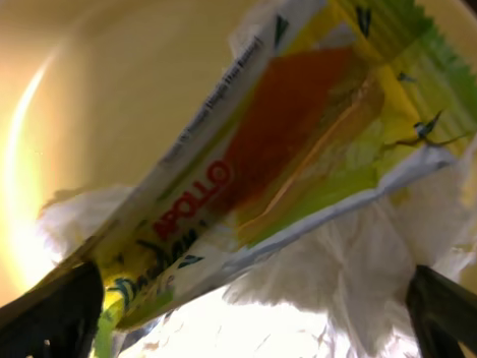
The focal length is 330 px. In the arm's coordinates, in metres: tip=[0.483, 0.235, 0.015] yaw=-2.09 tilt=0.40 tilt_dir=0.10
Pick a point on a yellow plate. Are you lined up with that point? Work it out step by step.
Yellow plate: at (90, 69)
Spot straight below the gripper: (262, 271)
Error right in the picture ~ -0.063 m
Error up in the picture ~ 0.069 m
Picture right, in the arm's axes = (cos(yaw), sin(yaw)) = (cos(-2.09), sin(-2.09)) = (-0.496, -0.868)
Picture up, in the arm's axes = (-sin(yaw), cos(yaw)) = (0.868, -0.496)
Move = error right * picture right + error up * picture up = -0.063 * (-0.496, -0.868) + 0.069 * (0.868, -0.496) = (0.091, 0.020) m
Goal = tip + move = (0.483, 0.235) + (0.091, 0.020) = (0.574, 0.255) m
Length of the move = sqrt(0.091**2 + 0.020**2) = 0.093 m
Lined up (within 0.02 m)? 0.093 >= 0.02, so no
